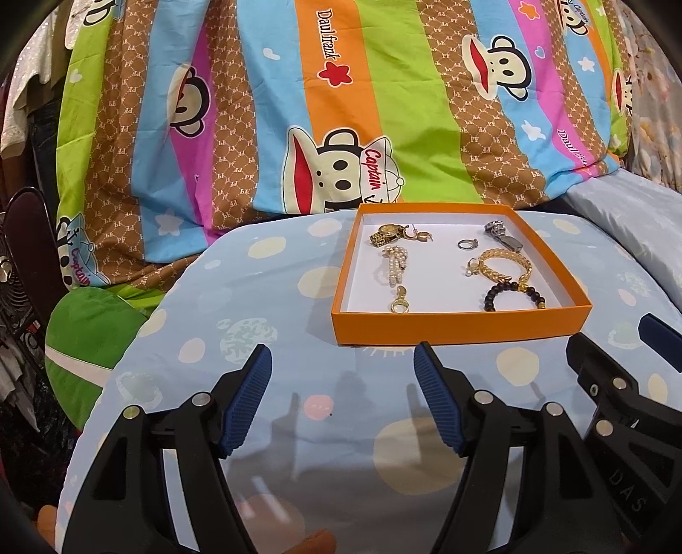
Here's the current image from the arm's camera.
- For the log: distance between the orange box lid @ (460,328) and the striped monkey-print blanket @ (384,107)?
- 0.433 metres.
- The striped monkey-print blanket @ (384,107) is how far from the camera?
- 0.412 metres.
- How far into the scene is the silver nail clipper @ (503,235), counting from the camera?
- 0.270 metres.
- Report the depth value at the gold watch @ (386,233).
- 0.292 metres.
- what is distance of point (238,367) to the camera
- 0.182 metres.
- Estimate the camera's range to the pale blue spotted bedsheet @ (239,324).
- 0.220 metres.
